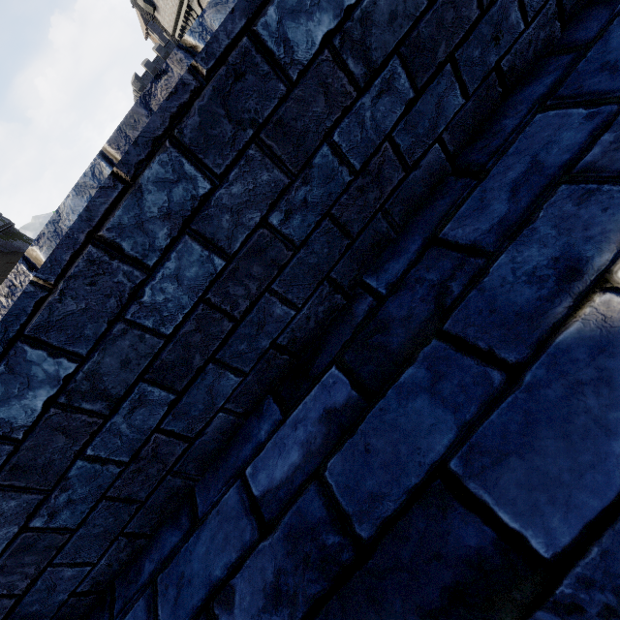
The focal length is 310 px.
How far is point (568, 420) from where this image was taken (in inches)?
28.3

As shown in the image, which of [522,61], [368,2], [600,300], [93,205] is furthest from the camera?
[522,61]

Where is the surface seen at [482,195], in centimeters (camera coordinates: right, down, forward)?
(67, -44, 119)

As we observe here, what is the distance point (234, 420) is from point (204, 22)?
1438 mm

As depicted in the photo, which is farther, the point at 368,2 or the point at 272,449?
the point at 272,449

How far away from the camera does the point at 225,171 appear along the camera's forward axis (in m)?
1.00

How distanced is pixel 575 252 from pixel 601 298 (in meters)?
0.16

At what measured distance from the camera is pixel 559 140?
1.10m

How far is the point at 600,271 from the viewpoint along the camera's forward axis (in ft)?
2.73

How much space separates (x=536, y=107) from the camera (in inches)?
48.6

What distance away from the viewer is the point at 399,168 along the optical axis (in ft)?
4.20

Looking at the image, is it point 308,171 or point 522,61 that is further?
point 522,61

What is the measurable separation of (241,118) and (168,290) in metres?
0.61

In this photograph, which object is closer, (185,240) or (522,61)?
(185,240)

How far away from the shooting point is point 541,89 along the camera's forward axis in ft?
4.16

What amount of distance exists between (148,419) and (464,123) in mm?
1810

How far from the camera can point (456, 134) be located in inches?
52.6

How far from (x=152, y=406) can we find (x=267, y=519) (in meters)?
0.62

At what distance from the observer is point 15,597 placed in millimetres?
1310

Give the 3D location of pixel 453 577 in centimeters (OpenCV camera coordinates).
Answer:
(34, 63, 73)

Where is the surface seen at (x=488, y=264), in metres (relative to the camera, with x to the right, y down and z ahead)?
(0.60, -0.15, 1.04)

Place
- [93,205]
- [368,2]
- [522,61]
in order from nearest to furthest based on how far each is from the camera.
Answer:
[93,205]
[368,2]
[522,61]

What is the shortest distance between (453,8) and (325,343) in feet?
4.42
